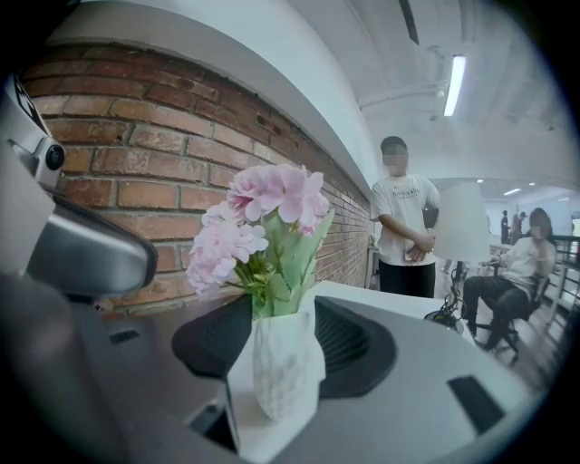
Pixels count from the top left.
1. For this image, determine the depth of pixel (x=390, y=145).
Around 688 millimetres
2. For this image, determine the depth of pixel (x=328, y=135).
Around 496 millimetres
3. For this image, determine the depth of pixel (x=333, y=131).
Around 468 millimetres
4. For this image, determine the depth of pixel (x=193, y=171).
Around 242 millimetres
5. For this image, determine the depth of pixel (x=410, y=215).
Around 646 millimetres
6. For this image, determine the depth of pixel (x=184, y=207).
Around 234 millimetres
